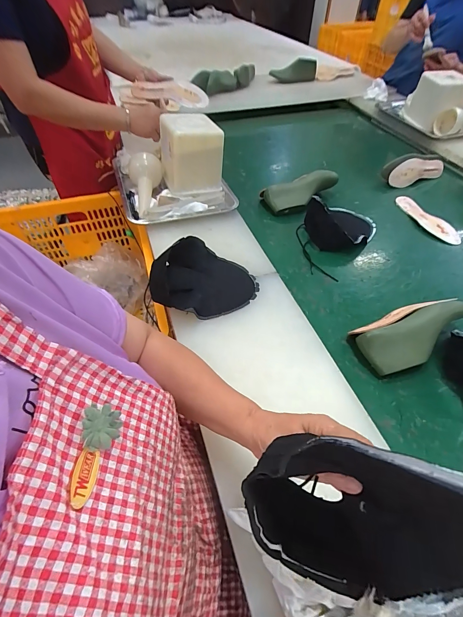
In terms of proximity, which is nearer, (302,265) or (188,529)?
(188,529)

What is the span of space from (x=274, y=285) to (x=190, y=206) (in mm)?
321

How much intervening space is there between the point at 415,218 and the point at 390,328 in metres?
0.498

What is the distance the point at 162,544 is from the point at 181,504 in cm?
4.6

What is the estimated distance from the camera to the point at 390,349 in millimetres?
549

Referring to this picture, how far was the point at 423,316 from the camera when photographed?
0.575 meters

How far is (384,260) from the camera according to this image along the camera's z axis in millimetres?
789

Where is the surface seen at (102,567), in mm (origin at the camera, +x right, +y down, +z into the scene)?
(-88, 178, 208)

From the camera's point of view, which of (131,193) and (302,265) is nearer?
(302,265)

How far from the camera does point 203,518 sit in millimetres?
394

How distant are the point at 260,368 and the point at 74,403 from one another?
0.350 metres

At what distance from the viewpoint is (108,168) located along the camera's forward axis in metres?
1.075

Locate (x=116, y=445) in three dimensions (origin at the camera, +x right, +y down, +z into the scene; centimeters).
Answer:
(-9.7, 11.5, 25.5)

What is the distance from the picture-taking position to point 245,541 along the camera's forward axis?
35.9 cm

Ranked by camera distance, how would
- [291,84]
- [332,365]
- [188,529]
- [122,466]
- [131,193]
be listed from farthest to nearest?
[291,84] → [131,193] → [332,365] → [188,529] → [122,466]

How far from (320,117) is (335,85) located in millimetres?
240

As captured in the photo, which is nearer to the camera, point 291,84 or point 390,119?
point 390,119

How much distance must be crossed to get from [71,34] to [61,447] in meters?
1.064

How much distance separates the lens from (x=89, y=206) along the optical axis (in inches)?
38.59

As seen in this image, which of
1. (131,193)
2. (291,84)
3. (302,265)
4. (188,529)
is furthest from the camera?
(291,84)

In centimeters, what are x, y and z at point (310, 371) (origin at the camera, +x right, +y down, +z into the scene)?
(13.9, 11.1, 53.3)

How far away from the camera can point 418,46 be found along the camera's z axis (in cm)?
130.5

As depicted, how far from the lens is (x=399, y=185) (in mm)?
1026
